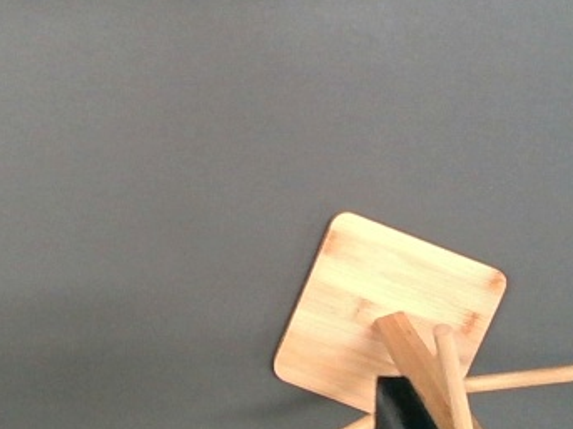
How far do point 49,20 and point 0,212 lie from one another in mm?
176

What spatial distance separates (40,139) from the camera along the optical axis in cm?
54.7

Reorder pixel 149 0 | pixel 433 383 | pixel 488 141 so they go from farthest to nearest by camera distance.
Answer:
pixel 488 141, pixel 149 0, pixel 433 383

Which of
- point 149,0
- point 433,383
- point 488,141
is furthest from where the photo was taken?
point 488,141

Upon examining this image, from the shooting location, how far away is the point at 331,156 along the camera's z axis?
1.862ft

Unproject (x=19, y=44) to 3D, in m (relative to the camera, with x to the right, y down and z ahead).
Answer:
(-0.232, -0.148, 0.532)

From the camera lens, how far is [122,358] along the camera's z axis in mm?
586

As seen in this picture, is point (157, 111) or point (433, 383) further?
point (157, 111)

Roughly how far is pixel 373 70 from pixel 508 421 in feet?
1.115

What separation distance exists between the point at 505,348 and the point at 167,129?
0.358 metres

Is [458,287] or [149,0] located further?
[458,287]

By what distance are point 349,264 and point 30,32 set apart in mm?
344

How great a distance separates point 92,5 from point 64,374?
13.14 inches

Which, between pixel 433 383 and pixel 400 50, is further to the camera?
pixel 400 50

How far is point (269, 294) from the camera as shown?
0.585m

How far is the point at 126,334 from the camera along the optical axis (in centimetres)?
58.3

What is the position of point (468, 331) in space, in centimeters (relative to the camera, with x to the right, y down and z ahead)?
(15.8, 10.2, 59.7)

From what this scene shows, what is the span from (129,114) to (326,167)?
0.178 meters

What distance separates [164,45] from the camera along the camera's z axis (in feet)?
1.775

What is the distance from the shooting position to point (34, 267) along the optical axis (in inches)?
22.30

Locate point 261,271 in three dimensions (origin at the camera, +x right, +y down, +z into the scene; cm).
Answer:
(-2.4, 5.0, 58.1)

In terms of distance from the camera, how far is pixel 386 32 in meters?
0.552

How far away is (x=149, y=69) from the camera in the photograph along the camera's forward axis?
543 mm
